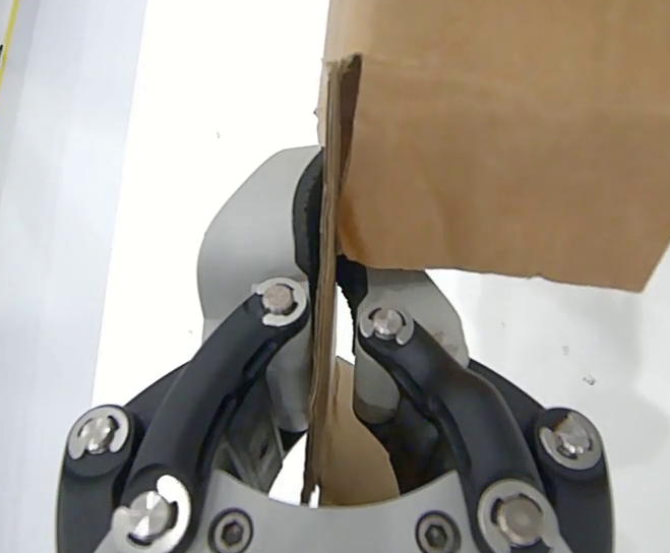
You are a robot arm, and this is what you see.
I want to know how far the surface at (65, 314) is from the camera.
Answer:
1.68 meters
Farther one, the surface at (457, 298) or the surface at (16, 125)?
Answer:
the surface at (16, 125)
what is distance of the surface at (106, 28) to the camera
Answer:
1.78 meters
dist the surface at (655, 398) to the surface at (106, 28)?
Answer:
2.14 meters
